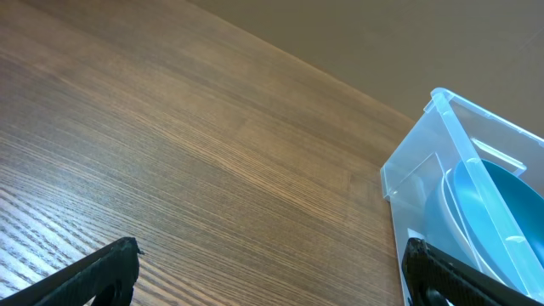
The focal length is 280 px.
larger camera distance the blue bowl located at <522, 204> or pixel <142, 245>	The blue bowl located at <522, 204>
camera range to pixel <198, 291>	209mm
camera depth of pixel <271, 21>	562mm
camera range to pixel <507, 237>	181mm
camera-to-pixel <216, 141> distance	326mm
